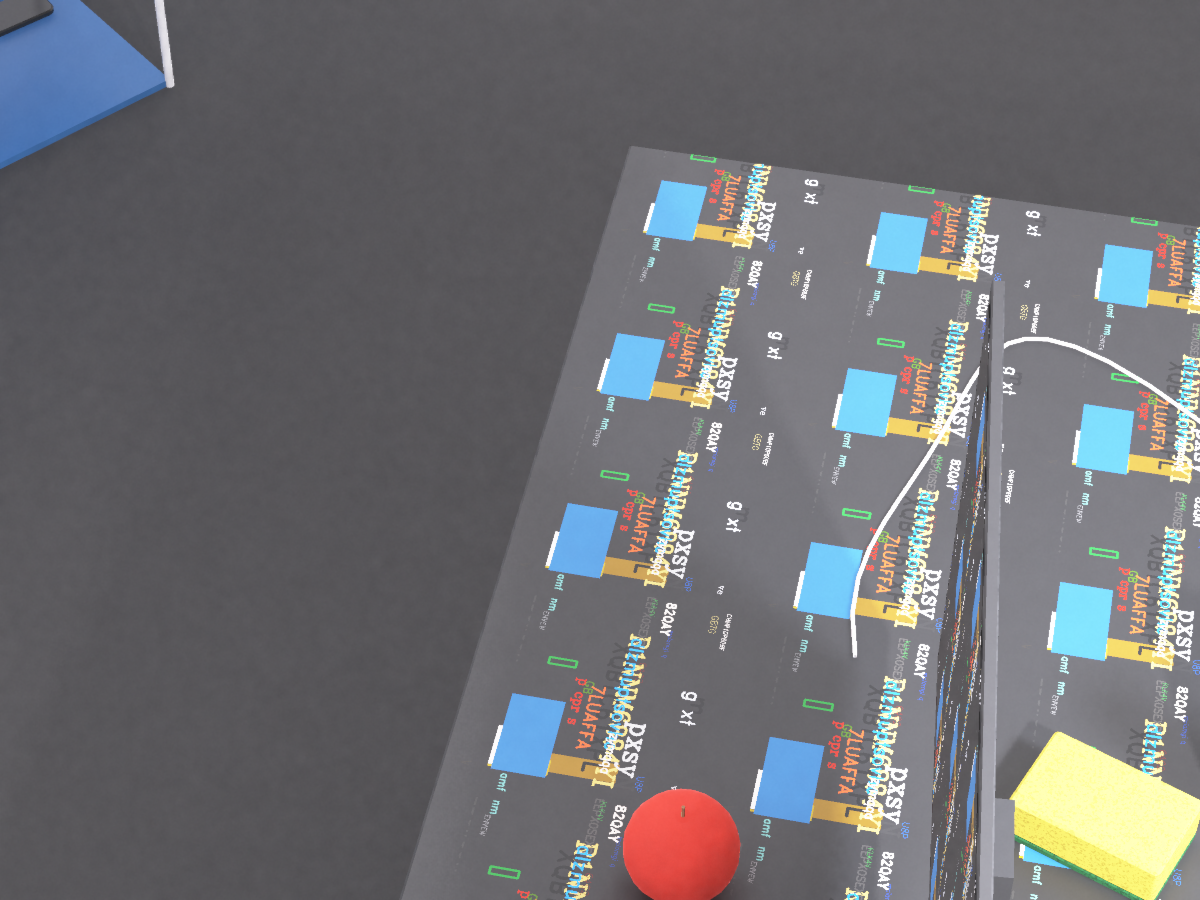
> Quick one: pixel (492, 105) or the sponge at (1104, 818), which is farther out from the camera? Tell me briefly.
Pixel (492, 105).
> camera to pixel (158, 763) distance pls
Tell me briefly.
Estimated at 287 cm.
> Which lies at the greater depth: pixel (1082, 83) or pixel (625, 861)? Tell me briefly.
pixel (1082, 83)
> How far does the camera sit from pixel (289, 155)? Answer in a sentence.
The camera is 348 cm from pixel (289, 155).
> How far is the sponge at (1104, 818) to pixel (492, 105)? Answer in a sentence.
I get 176 cm.
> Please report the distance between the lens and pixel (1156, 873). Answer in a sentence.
I'd say 196 cm.
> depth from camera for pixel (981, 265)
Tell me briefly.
About 241 cm from the camera.
